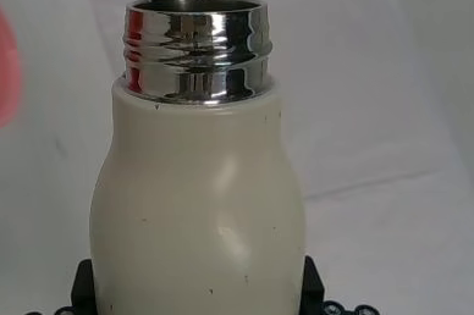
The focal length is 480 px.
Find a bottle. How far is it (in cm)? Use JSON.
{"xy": [196, 220], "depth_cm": 12.9}
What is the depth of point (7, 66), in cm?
18.1
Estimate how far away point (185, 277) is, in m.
0.131
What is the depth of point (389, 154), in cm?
51.0
